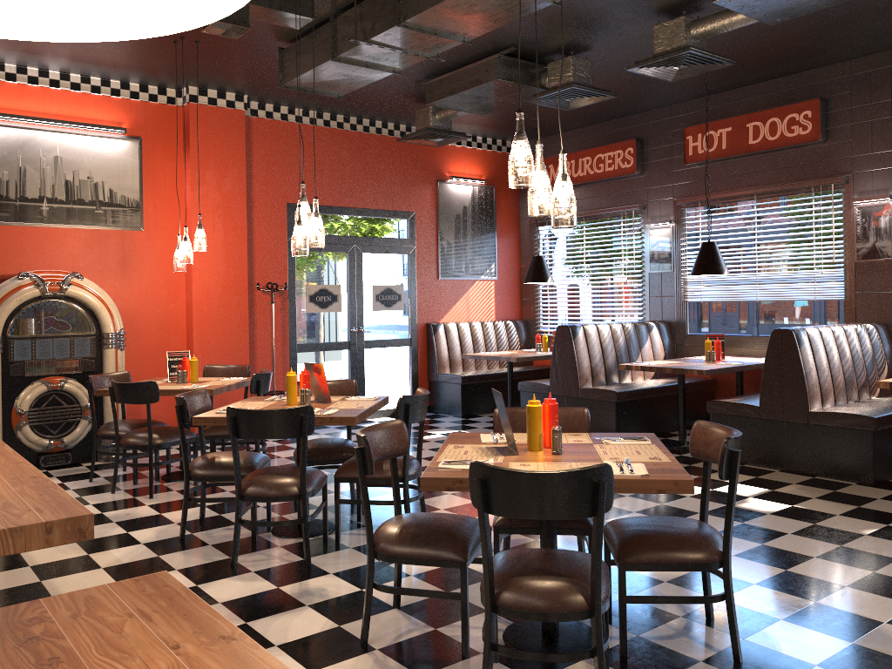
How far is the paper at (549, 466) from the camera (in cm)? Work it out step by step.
Edges: (509, 463), (602, 463)
Real size ≈ 34.6 cm
Size in the image = 602 - 509 = 93 px
Focal length ≈ 770 px
Distance from the camera = focal length · real size / size in the image = 770 · 34.6 / 93 = 286.5 cm
